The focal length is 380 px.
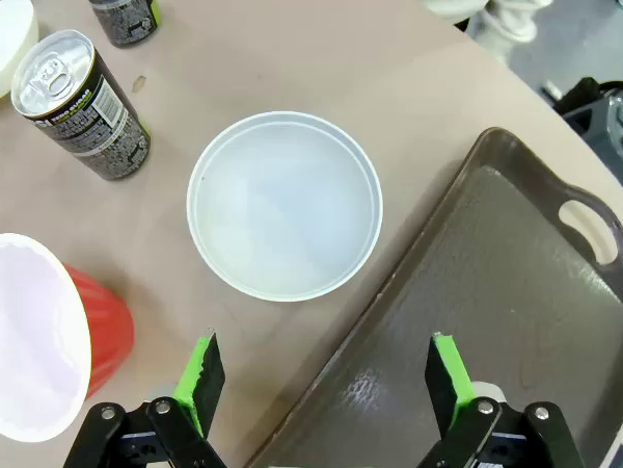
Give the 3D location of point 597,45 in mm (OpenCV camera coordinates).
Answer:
(1379, -915, 1262)

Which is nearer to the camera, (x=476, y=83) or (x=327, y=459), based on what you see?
(x=327, y=459)

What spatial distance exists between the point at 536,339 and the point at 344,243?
0.601 feet

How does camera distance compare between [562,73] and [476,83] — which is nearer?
[476,83]

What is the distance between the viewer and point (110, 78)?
0.562 ft

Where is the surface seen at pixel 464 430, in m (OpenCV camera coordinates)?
(0.038, 0.049, 0.080)

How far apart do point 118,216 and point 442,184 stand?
0.807ft

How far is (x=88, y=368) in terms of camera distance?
0.430 ft

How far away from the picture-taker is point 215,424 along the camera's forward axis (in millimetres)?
229

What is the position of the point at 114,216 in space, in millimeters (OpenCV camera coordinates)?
(-142, -13, 246)

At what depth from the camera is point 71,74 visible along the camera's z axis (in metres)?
0.143

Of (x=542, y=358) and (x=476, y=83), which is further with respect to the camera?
(x=476, y=83)

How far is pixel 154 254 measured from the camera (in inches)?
9.65

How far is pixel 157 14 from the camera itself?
262 millimetres

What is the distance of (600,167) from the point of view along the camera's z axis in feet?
1.027

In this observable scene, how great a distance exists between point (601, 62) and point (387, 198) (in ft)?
5.868

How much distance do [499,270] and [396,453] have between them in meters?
0.161

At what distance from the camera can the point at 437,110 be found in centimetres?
29.3

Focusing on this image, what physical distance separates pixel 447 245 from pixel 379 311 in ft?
0.240

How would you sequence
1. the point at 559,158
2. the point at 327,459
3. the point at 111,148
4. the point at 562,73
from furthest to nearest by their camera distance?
the point at 562,73
the point at 559,158
the point at 327,459
the point at 111,148

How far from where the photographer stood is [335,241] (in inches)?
10.13

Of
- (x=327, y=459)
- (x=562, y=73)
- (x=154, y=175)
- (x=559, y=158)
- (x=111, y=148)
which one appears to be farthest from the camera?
(x=562, y=73)

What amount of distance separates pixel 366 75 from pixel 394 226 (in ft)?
0.420
